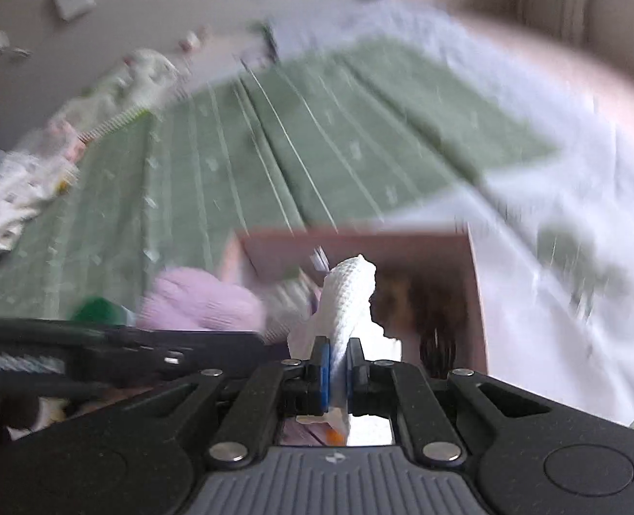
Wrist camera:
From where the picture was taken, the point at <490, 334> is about 26.5 cm away.
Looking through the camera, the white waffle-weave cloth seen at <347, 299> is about 12.9 cm away.
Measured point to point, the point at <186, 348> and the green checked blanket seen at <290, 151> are 36.8 cm apart.
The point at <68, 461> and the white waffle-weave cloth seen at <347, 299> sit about 10.2 cm from each other.
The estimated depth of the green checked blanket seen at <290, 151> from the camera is 46.5 cm.
